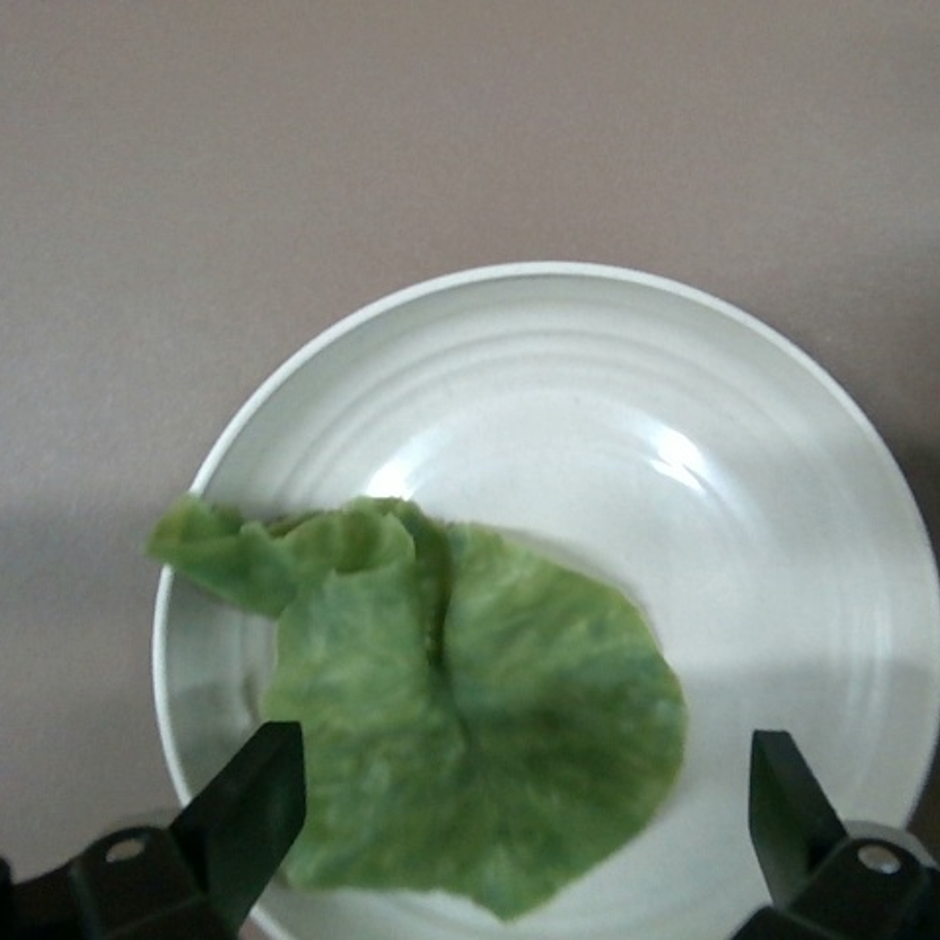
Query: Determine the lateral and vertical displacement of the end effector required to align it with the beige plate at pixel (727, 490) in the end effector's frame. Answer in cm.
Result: In gripper coordinates, pointing the fingers straight at the beige plate at pixel (727, 490) calls for a shift of 5.2 centimeters to the right and 5.5 centimeters up.
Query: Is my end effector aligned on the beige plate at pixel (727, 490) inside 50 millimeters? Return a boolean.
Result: false
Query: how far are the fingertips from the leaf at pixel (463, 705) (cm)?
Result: The leaf at pixel (463, 705) lies roughly 3.9 centimeters from the fingertips.
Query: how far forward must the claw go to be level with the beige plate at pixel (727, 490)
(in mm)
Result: Depth-wise, along the approach, the beige plate at pixel (727, 490) lies in front of the fingers by 48 millimeters.
